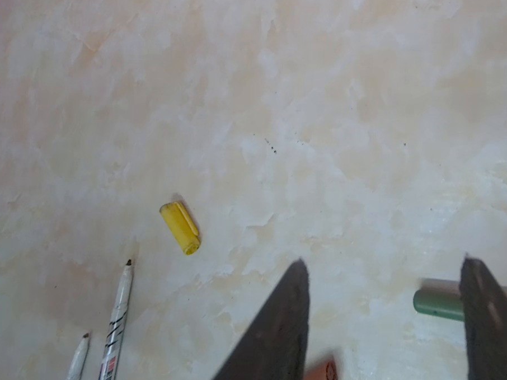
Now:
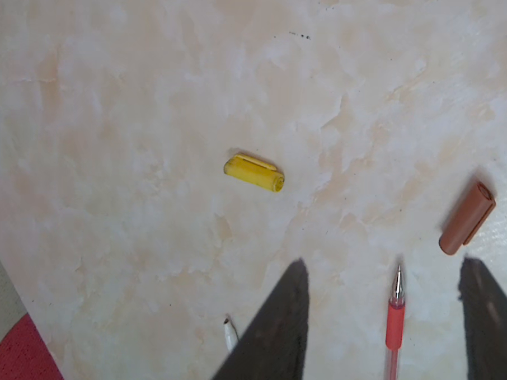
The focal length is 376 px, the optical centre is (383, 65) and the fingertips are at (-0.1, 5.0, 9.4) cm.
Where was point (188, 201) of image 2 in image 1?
[123, 210]
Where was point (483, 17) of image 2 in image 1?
[397, 228]
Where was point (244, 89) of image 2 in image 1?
[212, 155]
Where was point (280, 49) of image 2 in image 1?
[252, 146]
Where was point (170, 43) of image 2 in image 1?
[184, 85]
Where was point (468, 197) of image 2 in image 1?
[316, 368]
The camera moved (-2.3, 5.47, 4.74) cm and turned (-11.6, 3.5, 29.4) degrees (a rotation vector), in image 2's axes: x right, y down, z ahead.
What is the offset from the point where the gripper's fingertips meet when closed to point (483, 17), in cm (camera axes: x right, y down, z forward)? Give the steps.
Match in image 1: (397, 228)
Lens distortion: small, but non-square pixels can throw off triangulation
Depth by eye ≈ 18.1 cm
Right of the camera = (x - centre x) × depth / focal length = (483 - 383) × 18.1 / 376 = 4.8 cm
Down from the camera = (y - centre y) × depth / focal length = (17 - 65) × 18.1 / 376 = -2.3 cm
Offset = (right, down, depth) - fingertips = (4.8, -2.3, 18.1) - (-0.1, 5.0, 9.4) = (4.9, -7.3, 8.7) cm
Would the fingertips close on that exact spot? no
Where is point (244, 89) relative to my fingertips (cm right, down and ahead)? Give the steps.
Match in image 1: (212, 155)
Lens distortion: small
With the camera's turn undone = (212, 155) rotated by (11.6, -3.5, -29.4) degrees = (240, 157)
Disparity in y = 157 - 89 = 68 px
Pixels from centre = 157 - 65 = 92 px
Depth = (focal length × move down - pixels from centre × move ahead) / disparity = (376 × 5.47 - 92 × 4.74) / 68 = (2056.72 - 436.08) / 68 = 1620.64 / 68 = 23.8 cm
Right of the camera ≈ -8.9 cm
Down from the camera ≈ 1.4 cm
Offset = (right, down, depth) - fingertips = (-8.9, 1.4, 23.8) - (-0.1, 5.0, 9.4) = (-8.8, -3.6, 14.4) cm
Would the fingertips close on that exact spot? no
